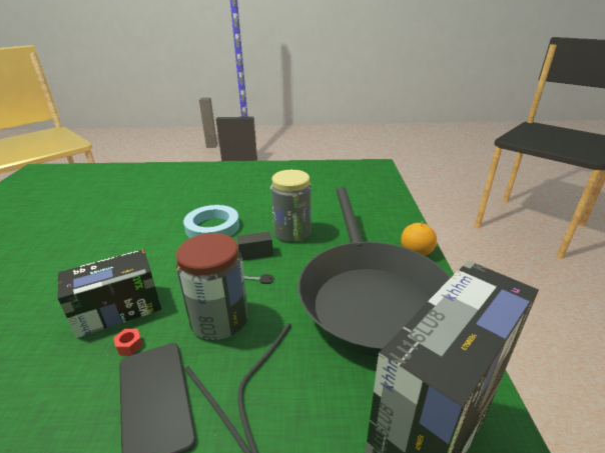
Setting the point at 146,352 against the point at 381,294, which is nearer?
the point at 146,352

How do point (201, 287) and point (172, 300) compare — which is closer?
point (201, 287)

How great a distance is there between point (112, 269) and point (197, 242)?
151 mm

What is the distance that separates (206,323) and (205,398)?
3.83 inches

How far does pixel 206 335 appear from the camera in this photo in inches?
21.15

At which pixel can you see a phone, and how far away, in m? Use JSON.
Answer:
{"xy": [154, 408], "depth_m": 0.450}

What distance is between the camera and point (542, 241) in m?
1.842

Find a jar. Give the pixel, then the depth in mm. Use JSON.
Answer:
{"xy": [212, 285], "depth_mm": 489}

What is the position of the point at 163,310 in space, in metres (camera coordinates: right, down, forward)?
(-0.220, 0.134, 0.600)

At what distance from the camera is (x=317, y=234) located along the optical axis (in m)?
0.783

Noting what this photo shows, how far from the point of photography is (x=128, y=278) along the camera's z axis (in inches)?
21.58

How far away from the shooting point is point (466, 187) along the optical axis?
235.1 cm

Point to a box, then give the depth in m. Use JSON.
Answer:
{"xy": [107, 292], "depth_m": 0.543}

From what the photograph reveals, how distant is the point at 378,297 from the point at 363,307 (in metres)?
0.035

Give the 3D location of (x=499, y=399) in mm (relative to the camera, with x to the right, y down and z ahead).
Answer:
(241, 212, 464)

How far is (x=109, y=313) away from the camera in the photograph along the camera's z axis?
0.560 meters

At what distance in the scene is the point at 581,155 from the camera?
1.555 m

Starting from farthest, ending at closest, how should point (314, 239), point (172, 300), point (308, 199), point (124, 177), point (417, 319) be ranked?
1. point (124, 177)
2. point (314, 239)
3. point (308, 199)
4. point (172, 300)
5. point (417, 319)

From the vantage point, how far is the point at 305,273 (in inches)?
24.01

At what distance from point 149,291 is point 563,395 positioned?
1239mm
